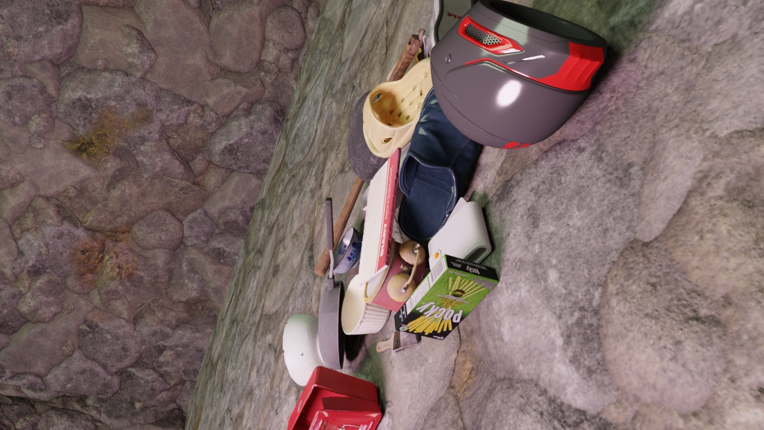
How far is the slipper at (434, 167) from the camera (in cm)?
85.6
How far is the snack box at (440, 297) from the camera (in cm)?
76.8
